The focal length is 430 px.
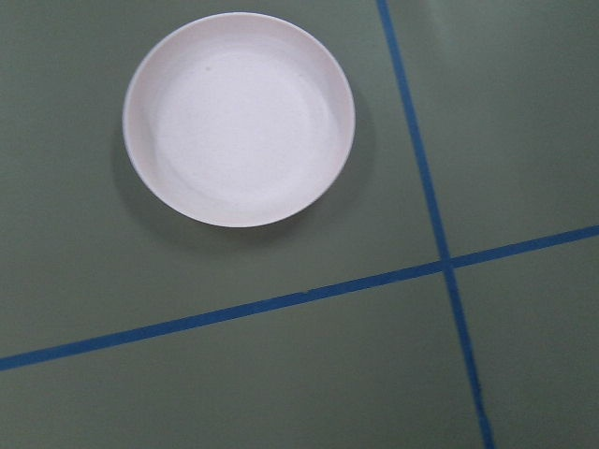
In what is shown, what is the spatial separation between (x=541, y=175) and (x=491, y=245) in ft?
0.30

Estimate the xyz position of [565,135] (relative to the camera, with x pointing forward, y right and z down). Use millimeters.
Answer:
(436, 268, -92)

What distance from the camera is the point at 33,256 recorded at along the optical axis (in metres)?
0.36

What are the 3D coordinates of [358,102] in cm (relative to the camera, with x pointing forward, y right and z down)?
(41.6, 5.7, -11.9)

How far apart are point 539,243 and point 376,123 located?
0.19 metres

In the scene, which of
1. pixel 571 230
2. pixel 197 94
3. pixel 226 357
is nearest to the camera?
pixel 226 357

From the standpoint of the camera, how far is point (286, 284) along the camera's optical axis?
1.253 feet

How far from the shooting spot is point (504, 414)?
1.271ft

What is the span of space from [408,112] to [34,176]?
0.34 meters

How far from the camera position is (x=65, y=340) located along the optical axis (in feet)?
1.16

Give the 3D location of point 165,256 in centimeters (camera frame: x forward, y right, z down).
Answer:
(37.3, -11.5, 2.6)

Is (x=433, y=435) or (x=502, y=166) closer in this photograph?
(x=433, y=435)

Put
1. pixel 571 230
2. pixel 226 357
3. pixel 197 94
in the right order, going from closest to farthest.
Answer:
pixel 226 357 < pixel 197 94 < pixel 571 230

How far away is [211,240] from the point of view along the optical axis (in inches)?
14.95

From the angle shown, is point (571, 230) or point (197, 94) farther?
point (571, 230)

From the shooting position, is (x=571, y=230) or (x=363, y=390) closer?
(x=363, y=390)

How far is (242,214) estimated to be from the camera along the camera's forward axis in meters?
0.37

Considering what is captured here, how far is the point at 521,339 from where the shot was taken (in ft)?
1.31

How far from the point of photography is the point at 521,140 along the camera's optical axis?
1.409ft

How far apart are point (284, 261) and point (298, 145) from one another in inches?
4.16

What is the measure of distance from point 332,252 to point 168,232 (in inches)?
5.73

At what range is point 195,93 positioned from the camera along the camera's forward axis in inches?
15.48

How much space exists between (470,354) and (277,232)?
206 mm
